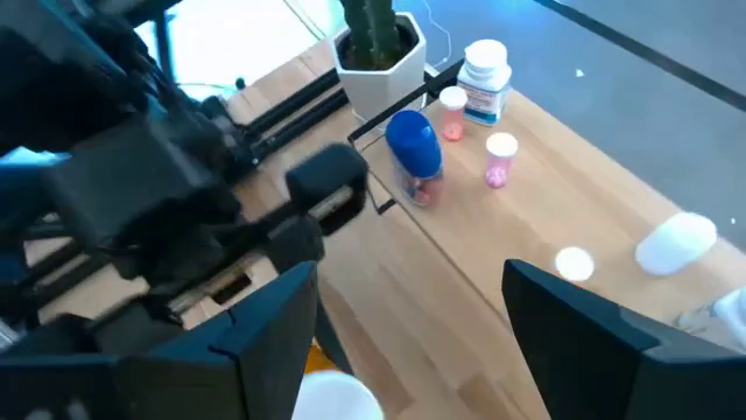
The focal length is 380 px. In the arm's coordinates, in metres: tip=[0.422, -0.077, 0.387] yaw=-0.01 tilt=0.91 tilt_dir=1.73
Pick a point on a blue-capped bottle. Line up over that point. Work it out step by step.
Blue-capped bottle: pixel (413, 152)
Where the gripper would land: (458, 392)
Gap right in the image ≈ -0.015 m
Gap up in the image ≈ 0.168 m
Image right, in the arm's axes = (cos(yaw), sin(yaw)) = (cos(-0.01), sin(-0.01)) = (1.000, -0.010)
Image up, in the arm's axes = (-sin(yaw), cos(yaw)) = (0.010, 1.000)
Move = gap right · image right + gap up · image up = -0.015 · (1.000, -0.010) + 0.168 · (0.010, 1.000) = (-0.013, 0.168) m
New position = tip + move = (0.422, -0.077) + (-0.013, 0.168) = (0.409, 0.091) m
Length of the move = √((-0.013)² + 0.168²) = 0.169 m
Lined up before the move (within 0.02 m)? 0.169 ≥ 0.02, so no
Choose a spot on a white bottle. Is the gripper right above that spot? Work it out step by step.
White bottle: pixel (484, 79)
Where the gripper would land: (458, 392)
Gap right in the image ≈ 0.057 m
Gap up in the image ≈ 0.264 m
Image right, in the arm's axes = (cos(yaw), sin(yaw)) = (cos(-0.01), sin(-0.01)) = (1.000, -0.010)
Image up, in the arm's axes = (-sin(yaw), cos(yaw)) = (0.010, 1.000)
Move = gap right · image right + gap up · image up = 0.057 · (1.000, -0.010) + 0.264 · (0.010, 1.000) = (0.060, 0.263) m
New position = tip + move = (0.422, -0.077) + (0.060, 0.263) = (0.482, 0.186) m
Length of the move = √(0.060² + 0.263²) = 0.270 m
Lined up (within 0.02 m)? 0.270 ≥ 0.02, so no
